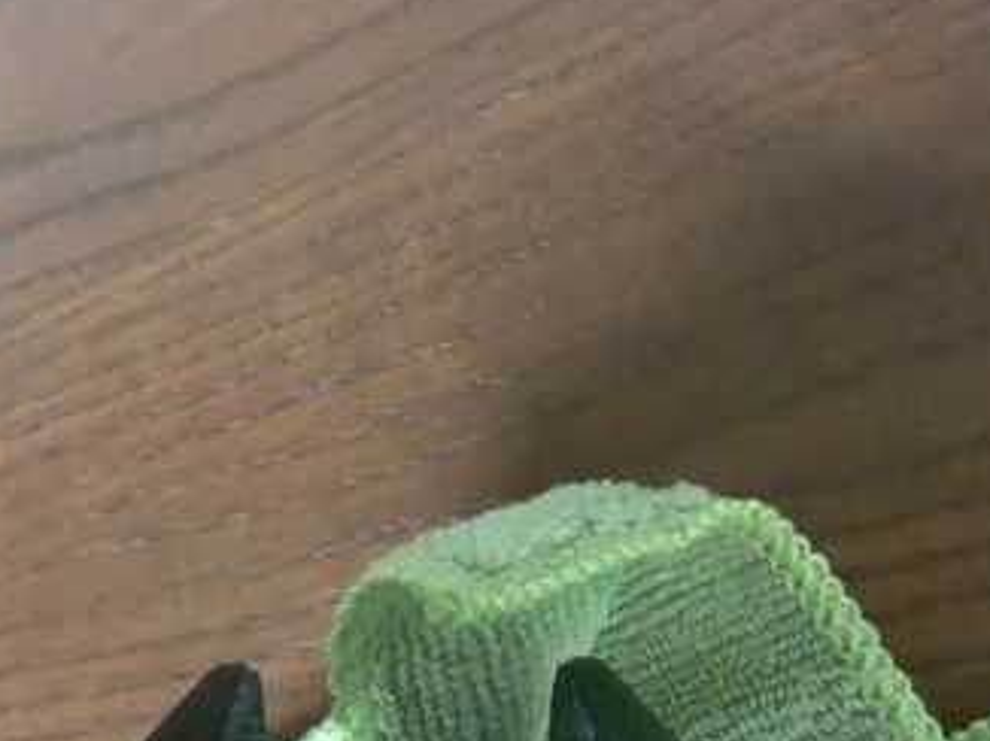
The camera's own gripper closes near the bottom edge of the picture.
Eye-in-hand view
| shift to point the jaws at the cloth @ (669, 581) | right: 3.2 cm, up: 0.1 cm |
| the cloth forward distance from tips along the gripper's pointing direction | 2.4 cm |
